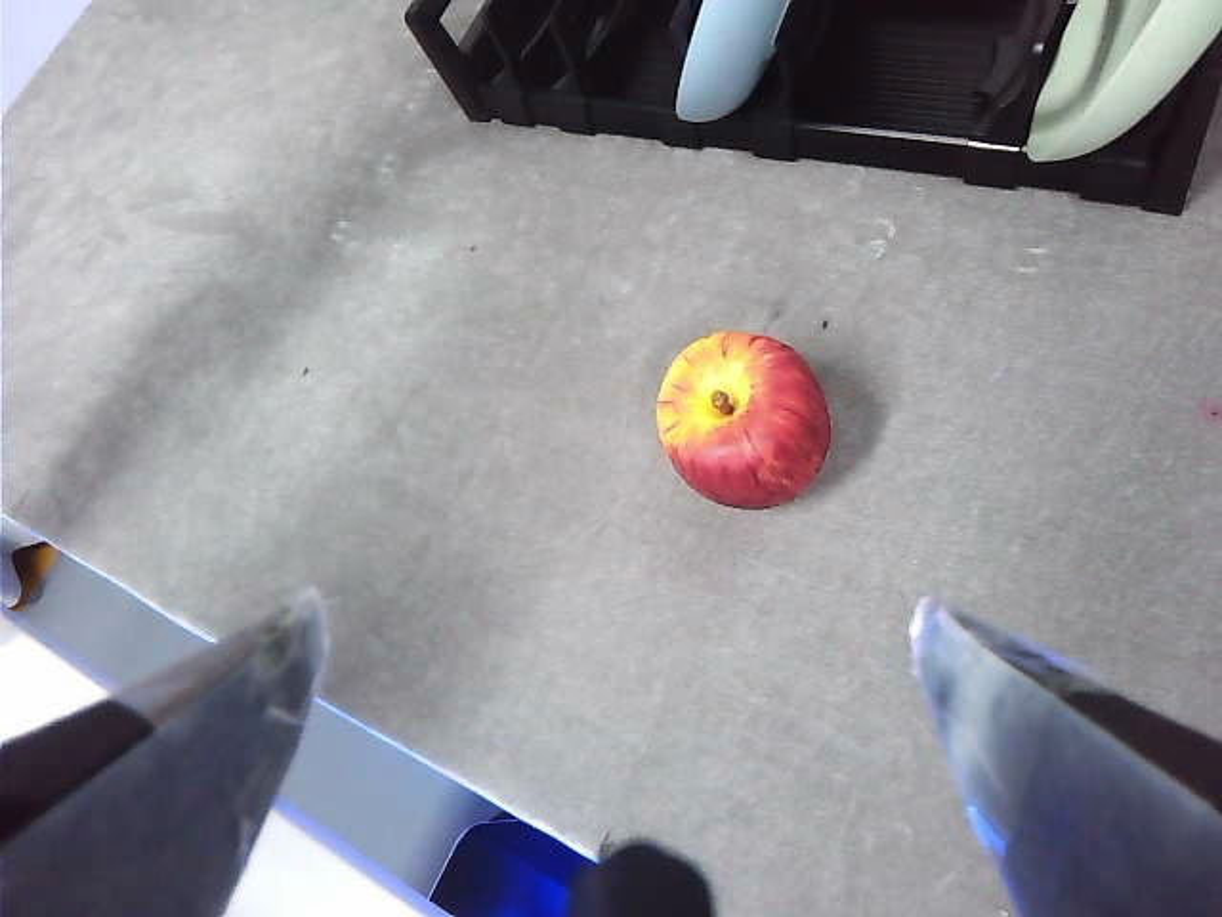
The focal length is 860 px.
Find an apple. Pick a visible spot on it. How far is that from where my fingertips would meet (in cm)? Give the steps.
Where the fingertips would meet: at (625, 622), depth ≈ 13.4 cm
Apple: at (745, 425), depth ≈ 33.0 cm
Ahead = object depth - fingertip depth = 33.0 - 13.4 = 19.6 cm
Right of the fingertips ≈ 4.6 cm
Down from the fingertips ≈ -3.8 cm
Distance = √(ahead² + right² + down²) = √(19.6² + 4.6² + (-3.8)²) = 20.5 cm
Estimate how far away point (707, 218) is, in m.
0.458
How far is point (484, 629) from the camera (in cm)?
40.4
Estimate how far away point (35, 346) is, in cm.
60.7
